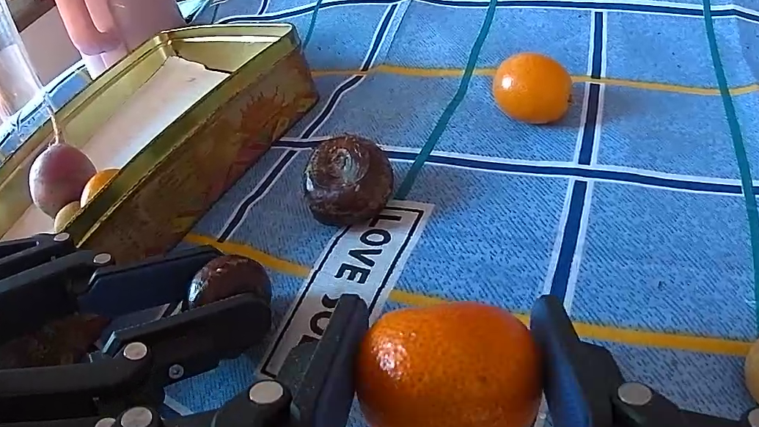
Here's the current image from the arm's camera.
[request] Of the statements the dark brown chestnut-like fruit seen at column 349, row 169 is nearer or the orange seen at column 446, row 378 is nearer, regarding closeness to the lens, which one holds?
[reply] the orange is nearer
[request] With only the camera's flash lighting them and equally reflective surfaces, which should I tell someone will look brighter, the orange seen at column 446, row 378 or the dark brown chestnut-like fruit seen at column 349, row 169?
[reply] the orange
